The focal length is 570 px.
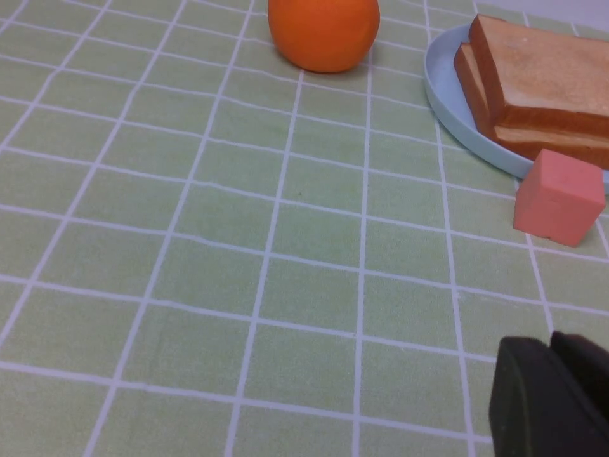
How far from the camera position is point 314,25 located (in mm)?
367

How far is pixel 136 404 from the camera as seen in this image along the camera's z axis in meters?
0.22

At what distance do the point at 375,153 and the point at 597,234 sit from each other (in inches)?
5.45

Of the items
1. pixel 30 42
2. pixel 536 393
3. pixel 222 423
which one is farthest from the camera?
pixel 30 42

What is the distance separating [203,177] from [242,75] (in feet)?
0.34

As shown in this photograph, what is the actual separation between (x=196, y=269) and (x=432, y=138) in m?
0.18

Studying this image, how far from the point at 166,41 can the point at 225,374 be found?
0.25 meters

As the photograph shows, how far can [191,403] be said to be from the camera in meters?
0.22

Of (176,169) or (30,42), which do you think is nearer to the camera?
(176,169)

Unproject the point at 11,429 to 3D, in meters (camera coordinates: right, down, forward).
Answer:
(-0.103, 0.071, 0.204)

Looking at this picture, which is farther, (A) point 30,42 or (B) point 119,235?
(A) point 30,42

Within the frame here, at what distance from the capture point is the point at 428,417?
233mm

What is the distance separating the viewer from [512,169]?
34.8 centimetres

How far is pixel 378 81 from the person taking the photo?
40.5cm

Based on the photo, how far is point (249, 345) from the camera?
24.2 cm

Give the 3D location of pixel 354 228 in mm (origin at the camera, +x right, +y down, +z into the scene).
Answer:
(26, 0, 300)

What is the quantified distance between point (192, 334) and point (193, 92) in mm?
175

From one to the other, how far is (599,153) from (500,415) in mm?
303

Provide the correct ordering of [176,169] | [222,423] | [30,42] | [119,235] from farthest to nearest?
1. [30,42]
2. [176,169]
3. [119,235]
4. [222,423]

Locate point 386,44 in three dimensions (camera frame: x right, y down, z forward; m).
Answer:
(0.063, -0.143, 0.445)

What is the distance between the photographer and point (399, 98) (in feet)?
1.30

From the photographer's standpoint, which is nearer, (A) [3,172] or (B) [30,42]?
(A) [3,172]

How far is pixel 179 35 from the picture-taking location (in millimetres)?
401
